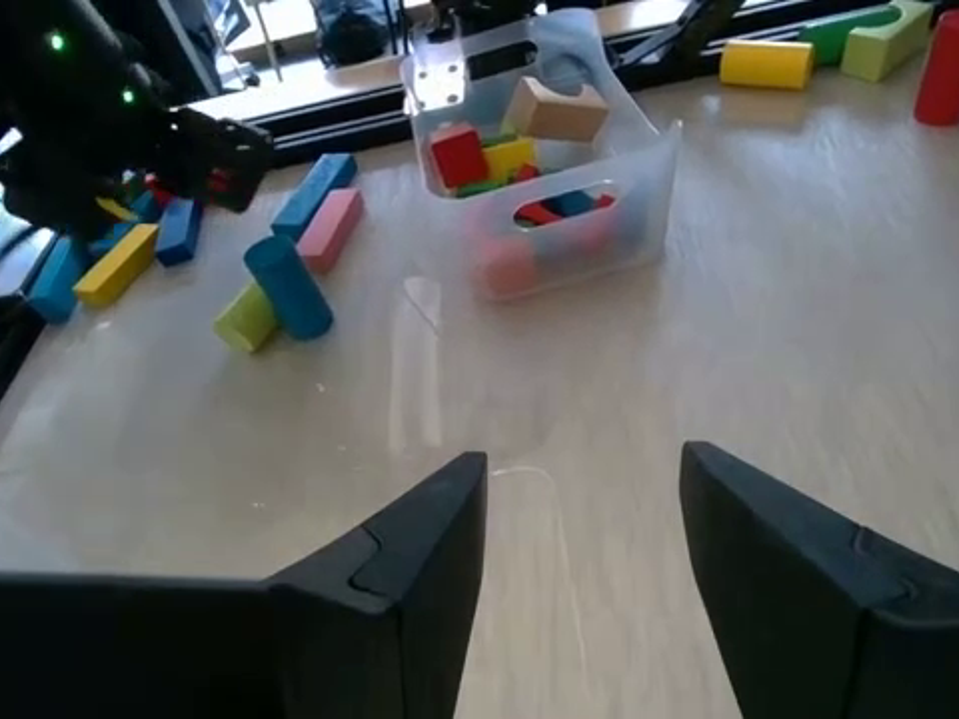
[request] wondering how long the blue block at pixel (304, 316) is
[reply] around 65 mm
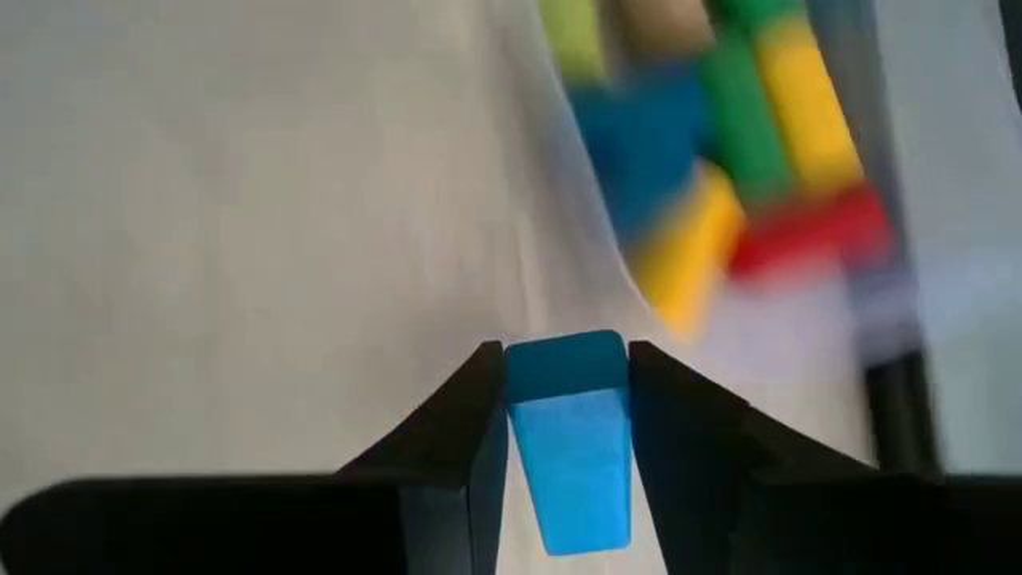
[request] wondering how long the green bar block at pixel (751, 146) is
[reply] around 69 mm
